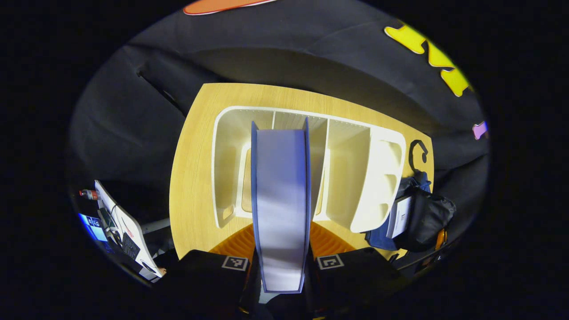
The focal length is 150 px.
The front-to-back separation from the blue-edged book at (280,209) back to the table at (191,169) is 22.6 centimeters.
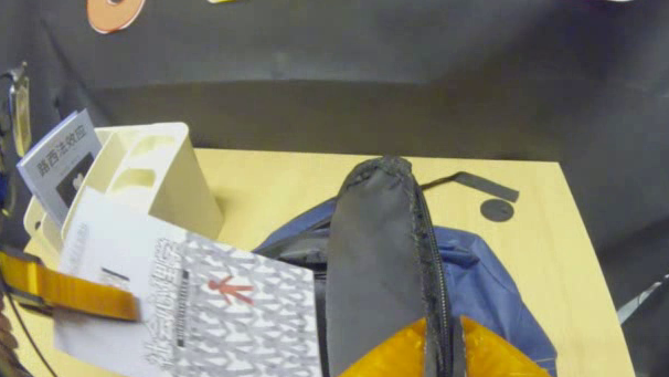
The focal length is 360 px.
The front-to-back separation from the light wooden table at (564,281) back to the spot at pixel (202,200) is 15.0 centimeters.
